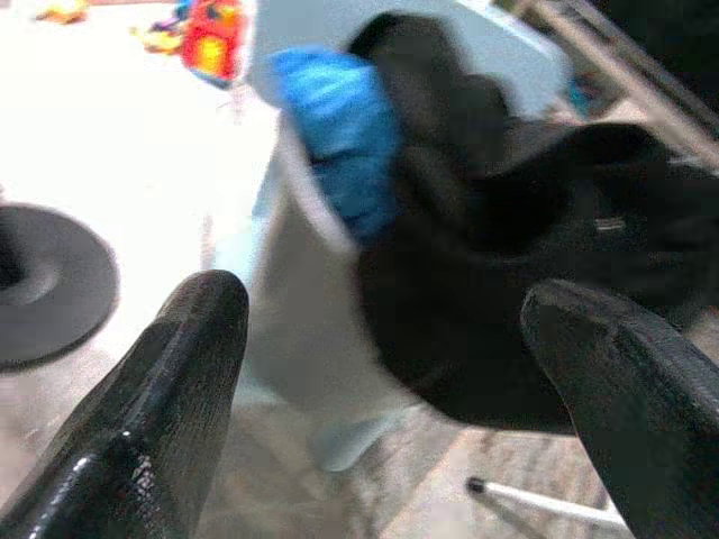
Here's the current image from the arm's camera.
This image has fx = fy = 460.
Taking depth into account, the point at x=380, y=211 and the point at x=622, y=209 are 0.14 meters apart.
The distance from the camera to the point at x=183, y=329 is 0.07 meters.
In camera coordinates, the point at x=543, y=495 has a depth of 0.98 meters.
The distance between the lens and the point at x=415, y=472 is 0.88 meters.
